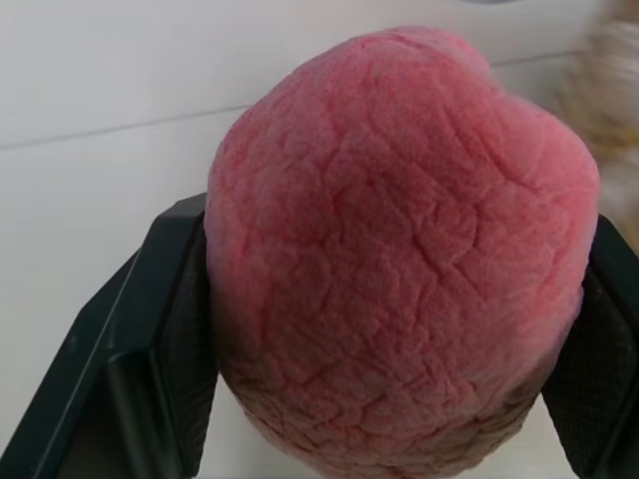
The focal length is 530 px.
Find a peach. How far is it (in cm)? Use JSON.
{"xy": [401, 260], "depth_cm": 6.2}
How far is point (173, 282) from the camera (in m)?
0.064
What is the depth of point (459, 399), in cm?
6.4
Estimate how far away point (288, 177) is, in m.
0.066
